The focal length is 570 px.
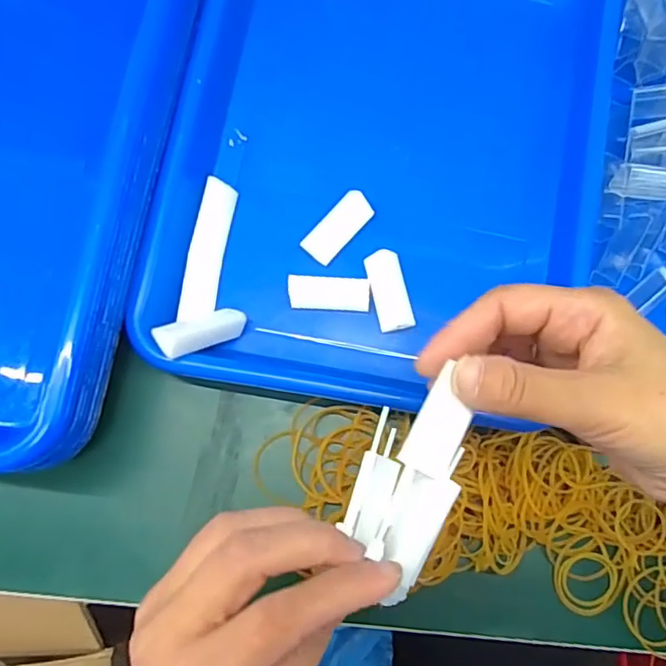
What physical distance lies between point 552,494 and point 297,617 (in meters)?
0.179

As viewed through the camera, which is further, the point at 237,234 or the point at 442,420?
the point at 237,234

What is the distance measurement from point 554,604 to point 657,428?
0.571 ft

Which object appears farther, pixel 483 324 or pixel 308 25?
pixel 308 25

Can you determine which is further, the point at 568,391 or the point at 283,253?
the point at 283,253

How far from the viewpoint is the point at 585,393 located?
0.630ft

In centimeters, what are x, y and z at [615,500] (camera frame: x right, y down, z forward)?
(16.8, 10.0, 30.3)

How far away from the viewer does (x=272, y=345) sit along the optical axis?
342mm

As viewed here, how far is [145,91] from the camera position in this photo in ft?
1.075

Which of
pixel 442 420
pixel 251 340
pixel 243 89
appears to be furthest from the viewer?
pixel 243 89

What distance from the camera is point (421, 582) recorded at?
0.976 ft

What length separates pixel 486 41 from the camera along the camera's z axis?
15.63 inches

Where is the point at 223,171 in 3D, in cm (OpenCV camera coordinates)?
(-6.0, -9.4, 37.1)

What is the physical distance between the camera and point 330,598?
0.617ft

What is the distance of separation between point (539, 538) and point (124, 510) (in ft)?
0.765

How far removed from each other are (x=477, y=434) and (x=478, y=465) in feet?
0.074

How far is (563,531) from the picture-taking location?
30.4 centimetres

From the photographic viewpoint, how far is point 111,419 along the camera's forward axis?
13.41 inches

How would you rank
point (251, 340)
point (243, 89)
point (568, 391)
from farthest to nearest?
point (243, 89)
point (251, 340)
point (568, 391)

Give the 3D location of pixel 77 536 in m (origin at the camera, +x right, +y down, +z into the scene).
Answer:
(-0.134, 0.113, 0.326)

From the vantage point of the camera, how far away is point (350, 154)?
0.393 meters

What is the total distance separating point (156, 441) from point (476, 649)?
12.36 inches
